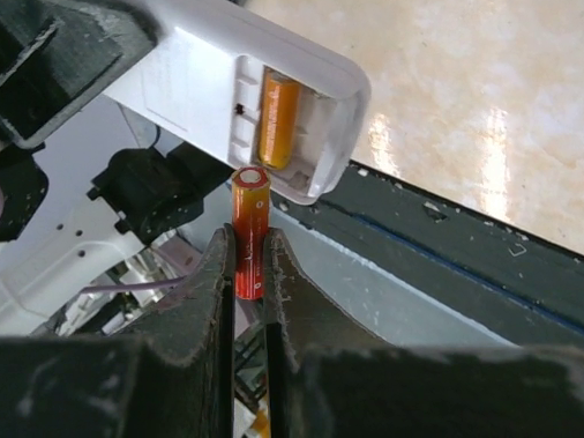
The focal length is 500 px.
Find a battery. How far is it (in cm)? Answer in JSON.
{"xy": [251, 180], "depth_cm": 13.0}
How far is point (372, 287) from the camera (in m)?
0.50
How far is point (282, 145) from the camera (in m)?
0.15
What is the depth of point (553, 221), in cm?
29.1
